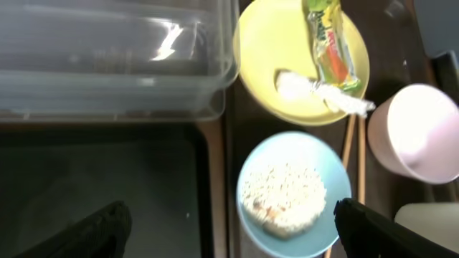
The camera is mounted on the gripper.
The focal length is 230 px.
The up/down offset of the yellow plate @ column 273, row 27 from the tool axis, in the tool frame, is 6 cm up.
The forward distance from the fingertips along the approach axis to the snack wrapper @ column 330, row 51 is 25 cm.
The side-to-side move that centers the gripper on the snack wrapper @ column 330, row 51 is 13 cm to the right.
Aligning the TCP with the yellow plate @ column 273, row 27 requires a shift to the right.
Measured from the fingertips, the light-blue bowl @ column 295, row 144 is 18 cm away.
In the gripper's forward direction, the gap from the tips to the yellow plate @ column 273, row 27 measures 27 cm.
